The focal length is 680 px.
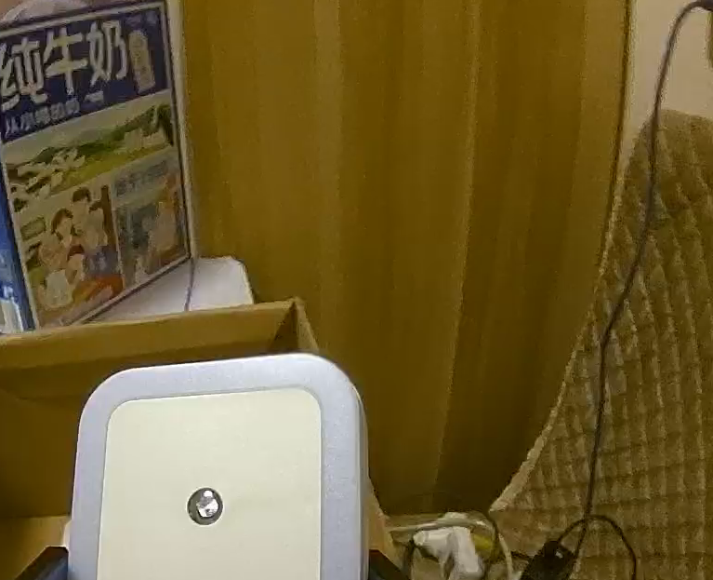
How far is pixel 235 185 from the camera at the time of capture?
27.26 inches

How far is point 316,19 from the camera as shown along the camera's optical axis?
64.4 cm

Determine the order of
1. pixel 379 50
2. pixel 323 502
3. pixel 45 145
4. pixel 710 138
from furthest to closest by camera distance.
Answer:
pixel 379 50, pixel 710 138, pixel 45 145, pixel 323 502

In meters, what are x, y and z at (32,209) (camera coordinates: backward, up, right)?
(-0.511, 0.071, -0.254)

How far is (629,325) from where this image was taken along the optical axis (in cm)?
70.4

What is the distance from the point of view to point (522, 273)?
0.84 m

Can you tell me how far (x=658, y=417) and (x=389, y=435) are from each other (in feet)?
1.19

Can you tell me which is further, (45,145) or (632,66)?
(632,66)

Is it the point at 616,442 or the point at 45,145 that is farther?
the point at 616,442

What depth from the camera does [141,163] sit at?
0.62 meters

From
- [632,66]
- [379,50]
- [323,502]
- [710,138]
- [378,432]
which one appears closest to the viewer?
[323,502]

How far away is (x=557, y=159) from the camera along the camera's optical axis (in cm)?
78.8

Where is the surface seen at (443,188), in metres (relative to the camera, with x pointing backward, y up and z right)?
(-0.761, 0.112, 0.098)

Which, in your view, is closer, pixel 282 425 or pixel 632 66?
pixel 282 425

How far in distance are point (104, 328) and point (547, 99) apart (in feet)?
1.94

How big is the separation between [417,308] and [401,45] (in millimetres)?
302

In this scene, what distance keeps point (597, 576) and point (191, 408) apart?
0.67 m

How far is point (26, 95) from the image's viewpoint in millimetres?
483

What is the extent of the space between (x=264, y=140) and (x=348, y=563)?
606 mm

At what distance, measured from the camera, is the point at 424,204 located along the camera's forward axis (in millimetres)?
761

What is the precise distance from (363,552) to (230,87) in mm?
599

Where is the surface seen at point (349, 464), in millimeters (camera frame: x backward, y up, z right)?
(-121, -31, -1)

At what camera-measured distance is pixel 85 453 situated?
0.423ft
